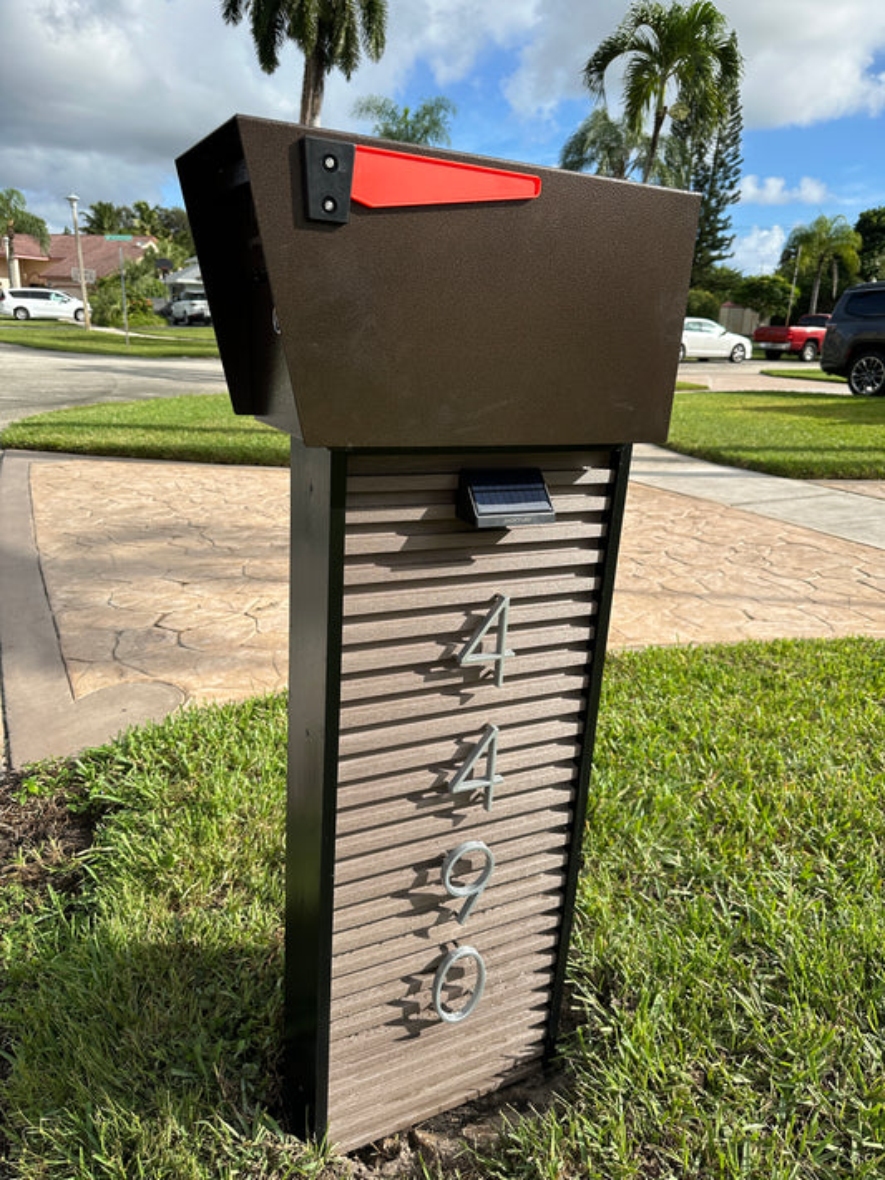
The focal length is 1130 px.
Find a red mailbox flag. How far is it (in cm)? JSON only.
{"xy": [432, 181], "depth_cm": 124.8}
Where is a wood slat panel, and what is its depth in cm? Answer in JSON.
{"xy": [419, 765], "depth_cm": 159.0}
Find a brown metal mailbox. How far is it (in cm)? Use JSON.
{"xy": [435, 573], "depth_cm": 151.7}
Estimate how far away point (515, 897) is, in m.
1.765
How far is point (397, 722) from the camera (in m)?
1.551
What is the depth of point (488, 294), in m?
1.325
